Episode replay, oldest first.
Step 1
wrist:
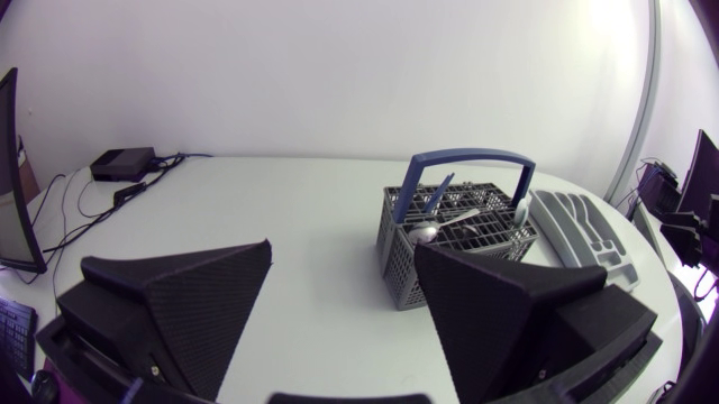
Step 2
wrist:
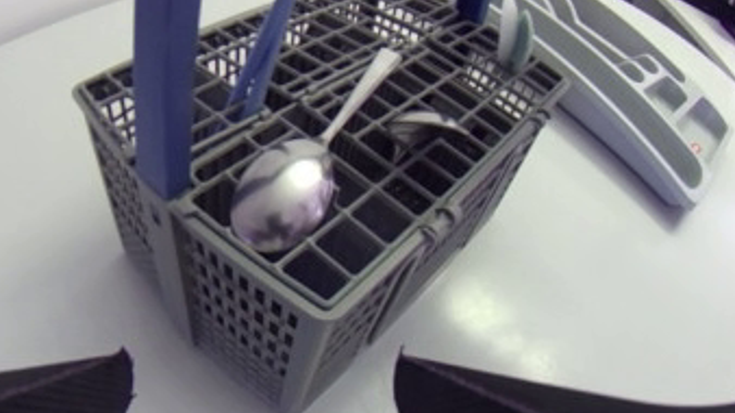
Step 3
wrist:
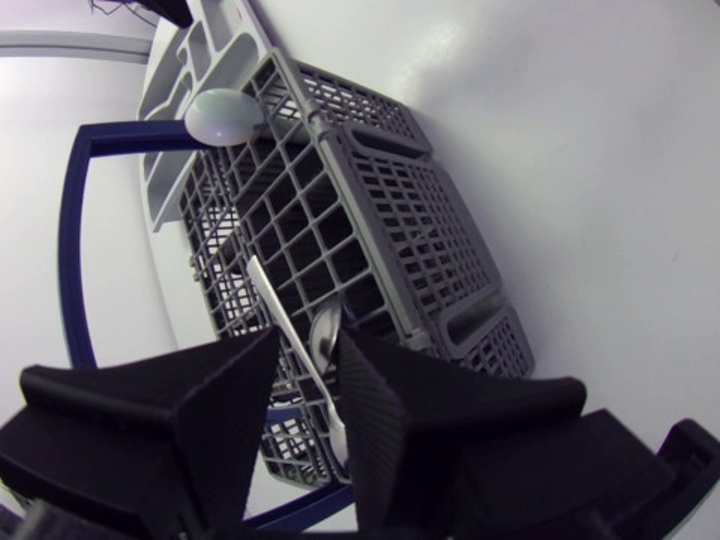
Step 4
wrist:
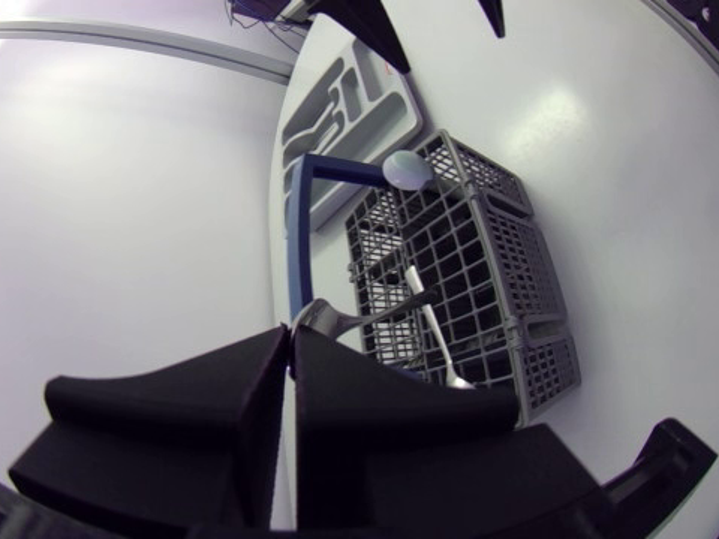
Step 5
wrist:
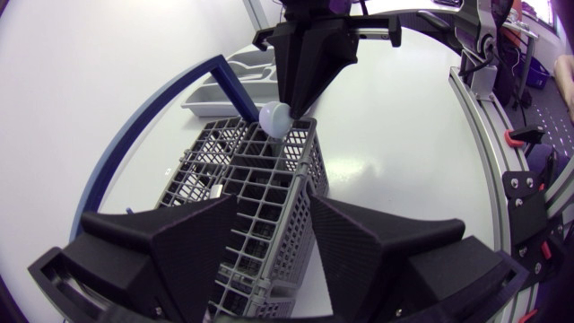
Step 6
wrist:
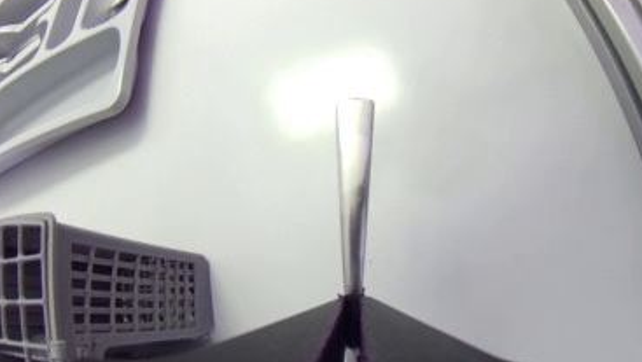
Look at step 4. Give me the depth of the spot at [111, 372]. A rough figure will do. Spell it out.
Fifty-three centimetres.

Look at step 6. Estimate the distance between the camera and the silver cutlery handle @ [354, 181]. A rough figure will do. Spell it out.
Eleven centimetres.

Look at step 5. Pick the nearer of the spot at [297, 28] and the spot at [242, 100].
The spot at [297, 28].

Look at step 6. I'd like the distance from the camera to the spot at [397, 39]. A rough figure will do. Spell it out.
Twenty-three centimetres.

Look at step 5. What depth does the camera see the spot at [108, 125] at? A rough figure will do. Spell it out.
Forty-eight centimetres.

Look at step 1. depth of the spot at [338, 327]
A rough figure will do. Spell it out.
Thirty centimetres.

